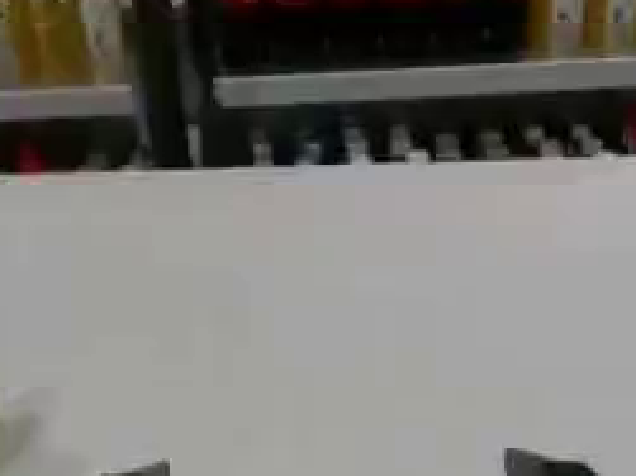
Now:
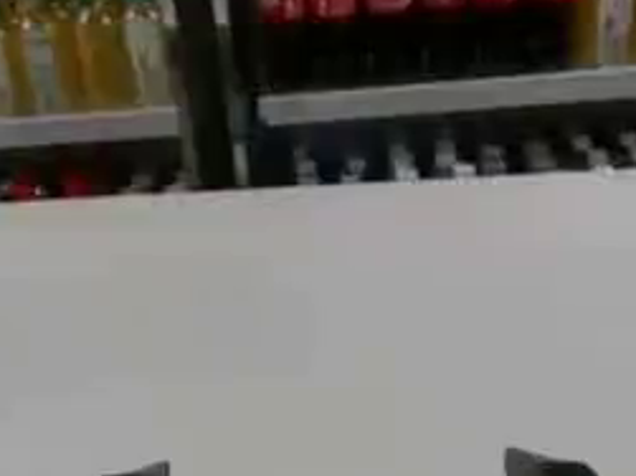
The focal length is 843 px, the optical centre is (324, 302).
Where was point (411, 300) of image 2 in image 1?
[347, 280]
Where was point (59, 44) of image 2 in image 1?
[14, 19]
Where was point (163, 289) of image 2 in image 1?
[104, 266]
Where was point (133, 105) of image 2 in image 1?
[86, 83]
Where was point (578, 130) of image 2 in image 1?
[532, 120]
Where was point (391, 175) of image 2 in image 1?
[346, 160]
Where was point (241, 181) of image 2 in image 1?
[196, 161]
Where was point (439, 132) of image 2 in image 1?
[394, 119]
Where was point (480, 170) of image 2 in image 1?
[434, 158]
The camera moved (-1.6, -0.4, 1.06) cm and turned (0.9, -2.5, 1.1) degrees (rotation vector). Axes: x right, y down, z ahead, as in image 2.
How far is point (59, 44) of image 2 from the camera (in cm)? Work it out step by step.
In image 1: (14, 19)
Lens distortion: small
Corrected for the turn = (14, 19) rotated by (-0.9, 2.5, -1.1) degrees = (51, 43)
Shift in x = 51 - 59 = -8 px, too small to triangulate
Depth ~ 114.2 cm
